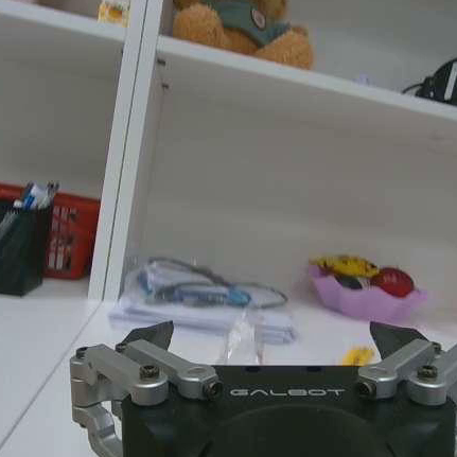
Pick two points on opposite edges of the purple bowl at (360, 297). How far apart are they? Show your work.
Real span ≈ 16.1 cm
Opposite edges: (315, 287), (412, 310)
Span in pixels = √((412 − 315)² + (310 − 287)²) = 100 px
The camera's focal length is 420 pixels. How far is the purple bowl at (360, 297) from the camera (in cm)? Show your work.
Distance from the camera = focal length × real span / span in pixels = 420 × 16.1 / 100 = 67.6 cm
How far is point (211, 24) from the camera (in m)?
0.532
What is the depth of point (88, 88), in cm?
72.4
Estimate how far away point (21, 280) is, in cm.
49.3
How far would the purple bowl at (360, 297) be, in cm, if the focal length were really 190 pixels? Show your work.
Distance from the camera = focal length × real span / span in pixels = 190 × 16.1 / 100 = 30.6 cm
